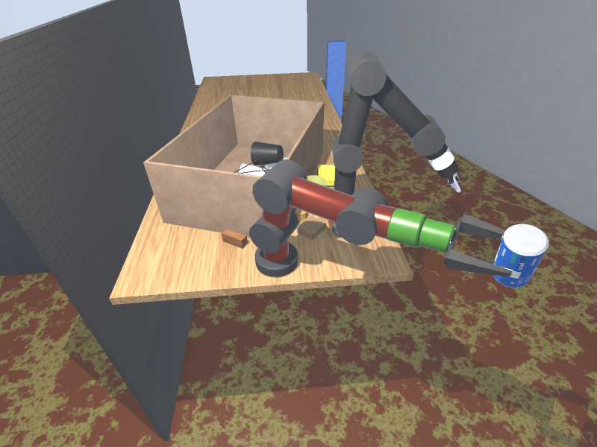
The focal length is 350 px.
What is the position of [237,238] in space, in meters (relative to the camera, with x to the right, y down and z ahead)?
(-0.177, 0.042, 1.009)

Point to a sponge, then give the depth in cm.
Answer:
(327,173), 128.4 cm

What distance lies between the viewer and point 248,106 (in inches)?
56.65

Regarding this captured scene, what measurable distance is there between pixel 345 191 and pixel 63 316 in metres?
1.779

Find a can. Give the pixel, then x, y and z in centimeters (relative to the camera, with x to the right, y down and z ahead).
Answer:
(520, 253), at (36.7, 5.0, 57.3)

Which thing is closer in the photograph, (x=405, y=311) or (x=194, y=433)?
(x=194, y=433)

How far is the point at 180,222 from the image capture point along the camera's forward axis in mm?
1103

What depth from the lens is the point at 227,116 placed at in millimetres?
1432

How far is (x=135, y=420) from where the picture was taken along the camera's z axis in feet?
4.898

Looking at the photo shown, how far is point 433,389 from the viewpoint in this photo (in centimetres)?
157.6

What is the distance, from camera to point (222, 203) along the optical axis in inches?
39.49

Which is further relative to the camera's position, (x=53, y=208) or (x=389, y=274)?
(x=389, y=274)

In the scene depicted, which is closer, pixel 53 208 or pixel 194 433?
pixel 53 208

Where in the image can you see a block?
(234, 238)

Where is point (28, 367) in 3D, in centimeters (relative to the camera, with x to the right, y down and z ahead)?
(-131.8, 70.6, 169.2)

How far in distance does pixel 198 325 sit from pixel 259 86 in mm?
1509

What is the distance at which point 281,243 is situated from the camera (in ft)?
2.809

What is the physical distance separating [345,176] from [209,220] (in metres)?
0.440

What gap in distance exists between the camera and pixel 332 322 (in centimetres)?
186.7

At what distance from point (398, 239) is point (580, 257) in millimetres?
2205

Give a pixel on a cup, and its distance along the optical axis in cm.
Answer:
(268, 152), 125.1 cm
